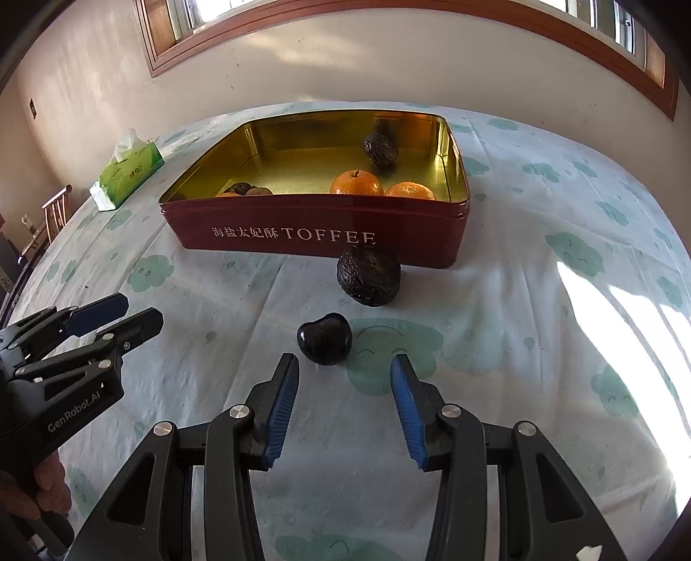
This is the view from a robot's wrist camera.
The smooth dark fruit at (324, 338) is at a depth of 126 millimeters.
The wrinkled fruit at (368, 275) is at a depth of 135 millimeters.
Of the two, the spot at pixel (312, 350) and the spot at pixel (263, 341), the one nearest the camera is the spot at pixel (312, 350).
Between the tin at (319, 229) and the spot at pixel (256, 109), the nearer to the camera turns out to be the tin at (319, 229).
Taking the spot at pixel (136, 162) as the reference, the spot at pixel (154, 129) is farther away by 373 millimeters.
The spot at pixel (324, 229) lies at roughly 162 millimeters from the camera.
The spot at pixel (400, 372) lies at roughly 104 millimeters from the camera.
